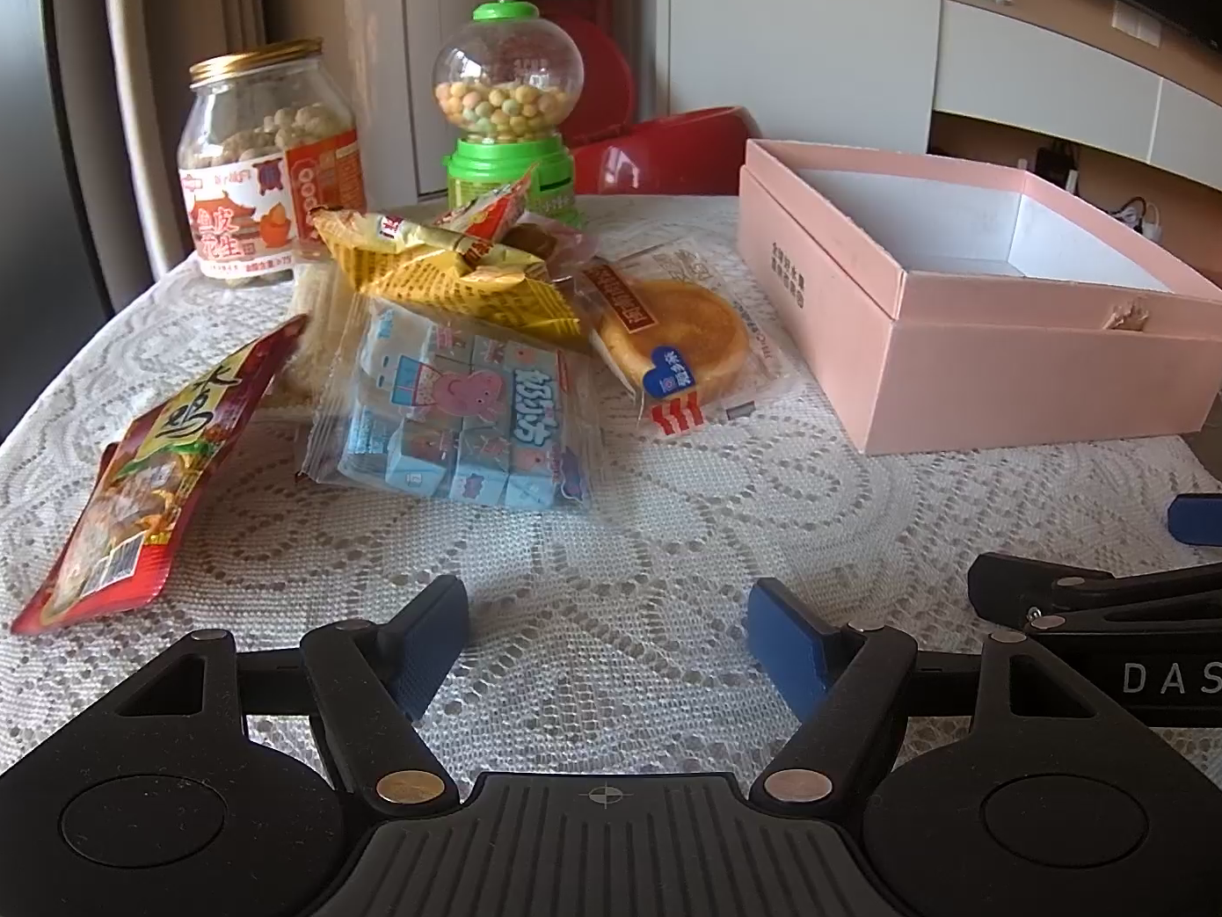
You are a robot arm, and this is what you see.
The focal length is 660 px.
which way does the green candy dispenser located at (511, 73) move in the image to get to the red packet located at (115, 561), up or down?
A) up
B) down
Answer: B
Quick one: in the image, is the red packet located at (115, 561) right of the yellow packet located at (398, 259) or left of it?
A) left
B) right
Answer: A
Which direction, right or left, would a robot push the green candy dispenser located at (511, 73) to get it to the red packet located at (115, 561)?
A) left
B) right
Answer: A
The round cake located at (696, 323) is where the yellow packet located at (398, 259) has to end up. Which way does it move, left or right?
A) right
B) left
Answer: A
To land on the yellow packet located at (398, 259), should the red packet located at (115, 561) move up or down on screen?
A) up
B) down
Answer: A
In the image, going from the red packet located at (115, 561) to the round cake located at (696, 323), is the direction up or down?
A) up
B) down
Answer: A
